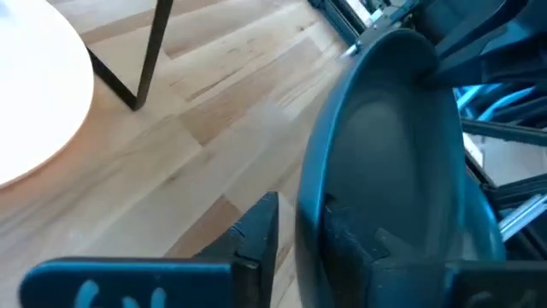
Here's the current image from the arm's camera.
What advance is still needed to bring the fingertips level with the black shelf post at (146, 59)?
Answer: About 0.101 metres.
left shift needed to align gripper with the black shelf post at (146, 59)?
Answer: Yep.
